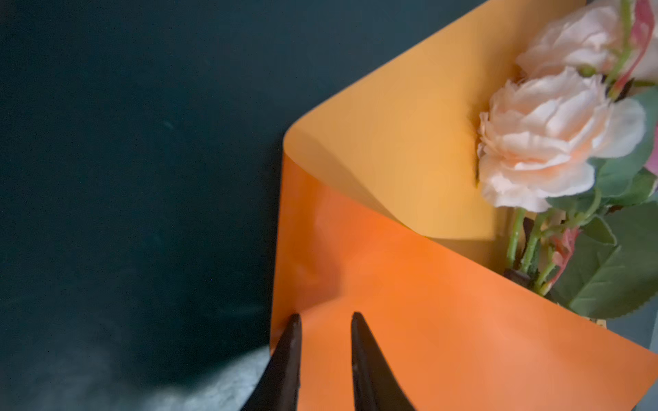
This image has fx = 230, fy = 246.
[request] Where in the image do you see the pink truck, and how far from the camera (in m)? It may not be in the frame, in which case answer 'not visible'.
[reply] not visible
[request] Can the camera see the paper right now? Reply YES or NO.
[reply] YES.
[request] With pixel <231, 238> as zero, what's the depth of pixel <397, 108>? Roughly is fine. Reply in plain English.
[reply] Just about 0.03 meters.
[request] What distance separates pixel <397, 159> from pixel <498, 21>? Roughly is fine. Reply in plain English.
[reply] 0.11 meters or so.
